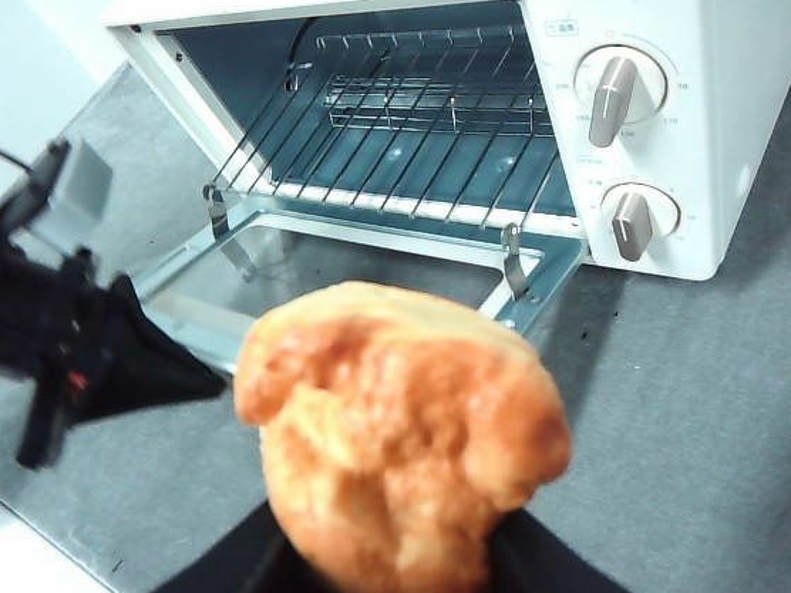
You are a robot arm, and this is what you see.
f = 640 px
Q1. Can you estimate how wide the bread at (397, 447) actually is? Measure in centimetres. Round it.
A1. About 4 centimetres across.

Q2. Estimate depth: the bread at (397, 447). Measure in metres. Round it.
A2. Its depth is about 0.08 metres.

